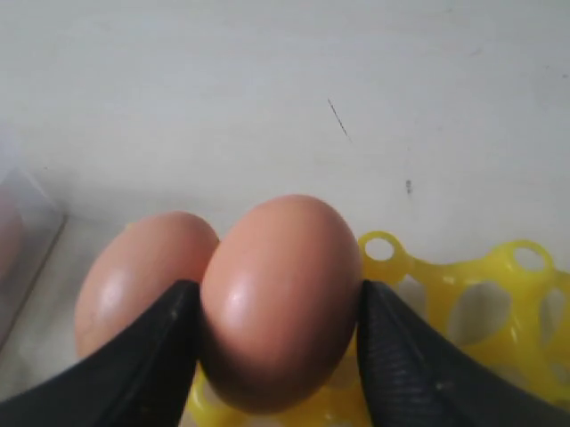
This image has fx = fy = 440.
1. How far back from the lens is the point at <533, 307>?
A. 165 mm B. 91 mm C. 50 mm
A.
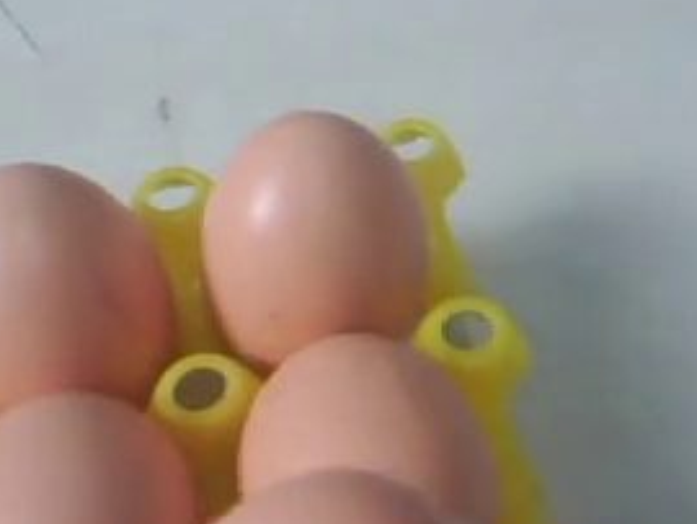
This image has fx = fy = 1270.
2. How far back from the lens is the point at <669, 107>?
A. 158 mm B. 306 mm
B.
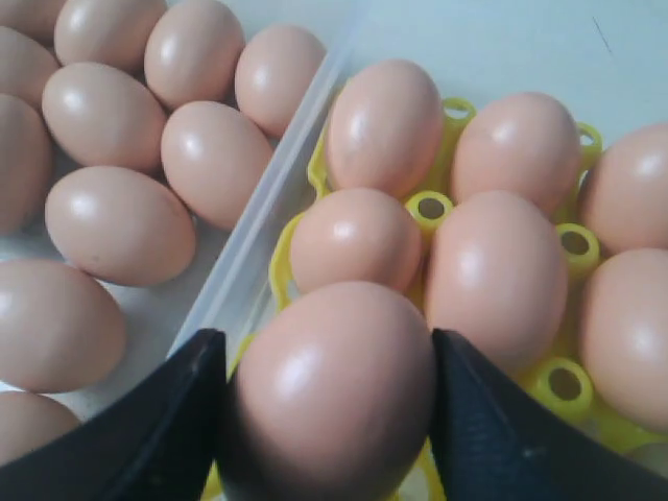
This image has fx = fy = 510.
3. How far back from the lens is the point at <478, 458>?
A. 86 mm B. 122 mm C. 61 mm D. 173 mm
A.
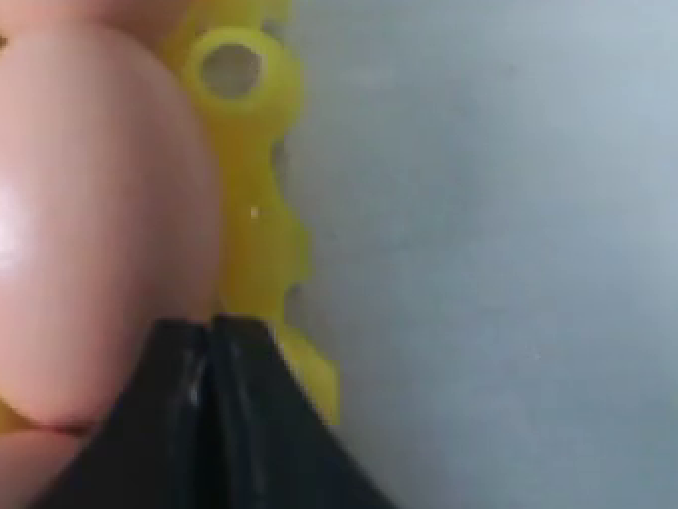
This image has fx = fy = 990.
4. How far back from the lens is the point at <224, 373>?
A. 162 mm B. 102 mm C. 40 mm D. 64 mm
B.
